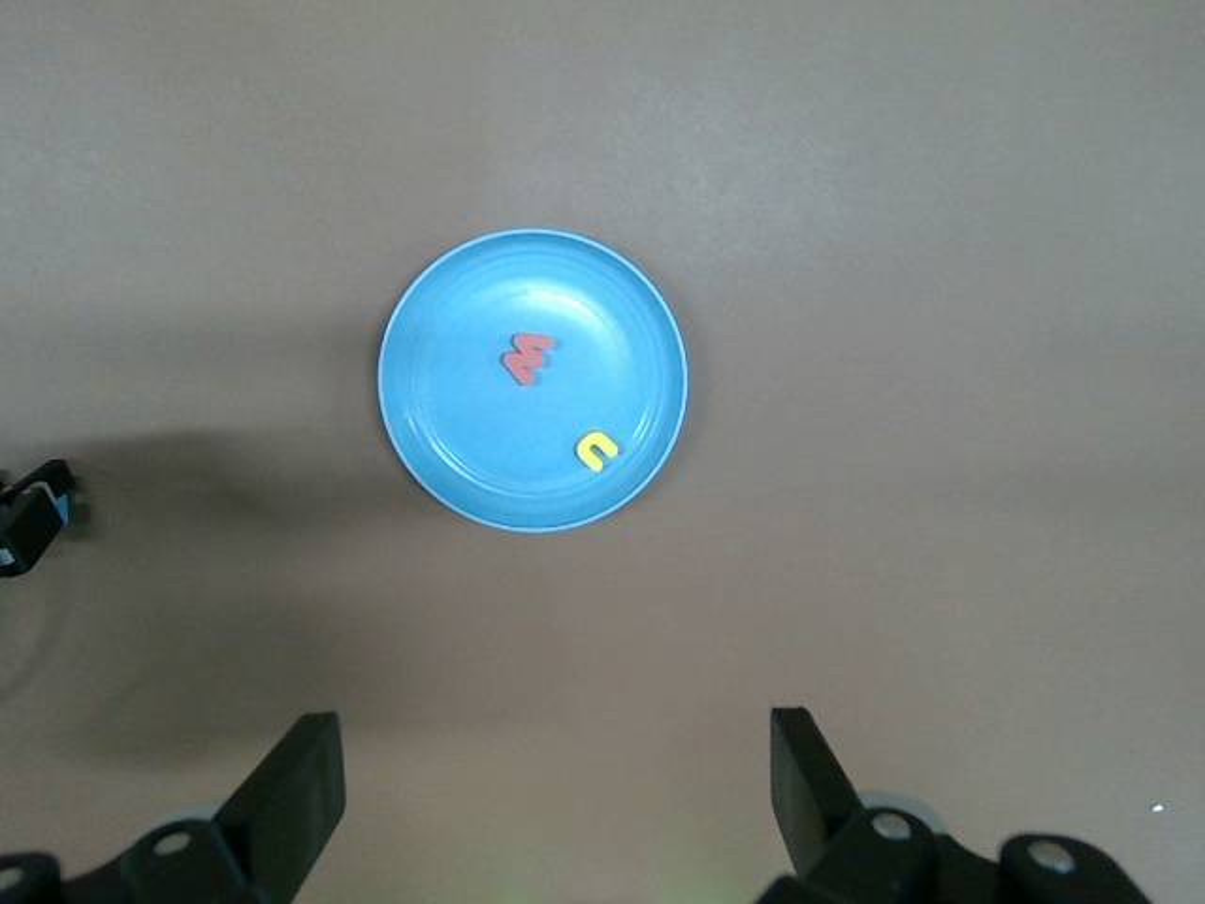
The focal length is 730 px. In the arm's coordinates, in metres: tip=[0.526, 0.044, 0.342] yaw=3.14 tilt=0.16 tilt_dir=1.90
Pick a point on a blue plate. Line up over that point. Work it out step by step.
Blue plate: at (533, 375)
Where the gripper would land: (558, 410)
Error right in the image ≈ -0.016 m
Error up in the image ≈ 0.024 m
Image right, in the arm's axes = (cos(yaw), sin(yaw)) = (cos(3.14), sin(3.14)) = (-1.000, 0.002)
Image up, in the arm's axes = (-sin(yaw), cos(yaw)) = (-0.002, -1.000)
Move = error right × image right + error up × image up = -0.016 × (-1.000, 0.002) + 0.024 × (-0.002, -1.000) = (0.016, -0.024) m
Goal = tip + move = (0.526, 0.044) + (0.016, -0.024) = (0.542, 0.020) m
Distance to move = √(0.016² + (-0.024)²) = 0.029 m
Lined up to begin with (within 0.02 m)? 0.029 ≥ 0.02, so no
